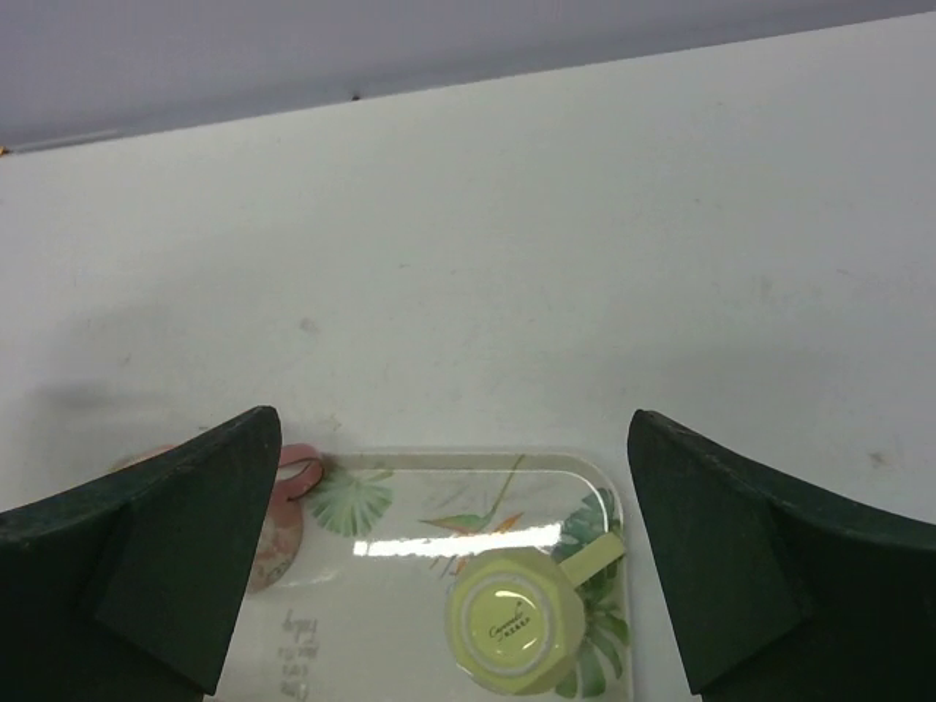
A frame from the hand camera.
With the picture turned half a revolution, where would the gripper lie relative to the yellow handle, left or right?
right

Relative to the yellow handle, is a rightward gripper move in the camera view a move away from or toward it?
toward

